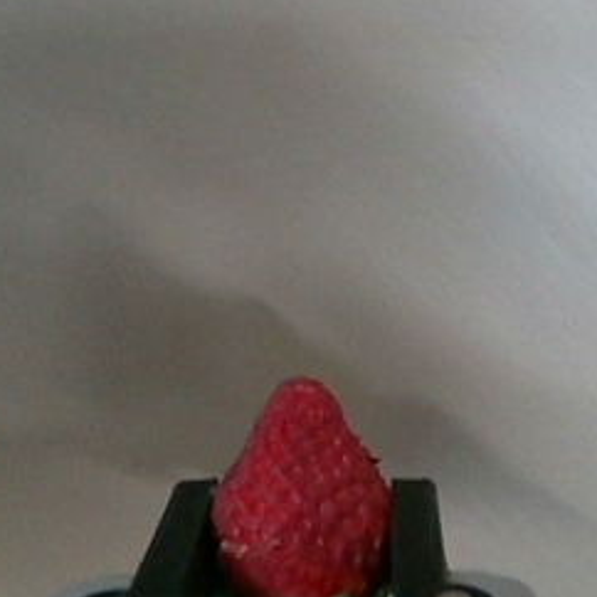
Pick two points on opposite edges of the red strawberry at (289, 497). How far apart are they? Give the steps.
Actual size ≈ 2.7 cm
Edge pixels: (233, 464), (384, 553)
Apparent size = sqrt((384 - 233)^2 + (553 - 464)^2) = 175 px
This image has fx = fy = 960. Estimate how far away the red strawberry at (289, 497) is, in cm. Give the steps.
Distance = focal length * actual size / apparent size = 960 * 2.7 / 175 = 14.8 cm
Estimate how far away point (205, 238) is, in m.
0.183
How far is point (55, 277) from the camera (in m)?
0.184
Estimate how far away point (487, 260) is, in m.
0.184
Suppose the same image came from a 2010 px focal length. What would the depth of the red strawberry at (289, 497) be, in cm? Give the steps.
Distance = focal length * actual size / apparent size = 2010 * 2.7 / 175 = 31.0 cm
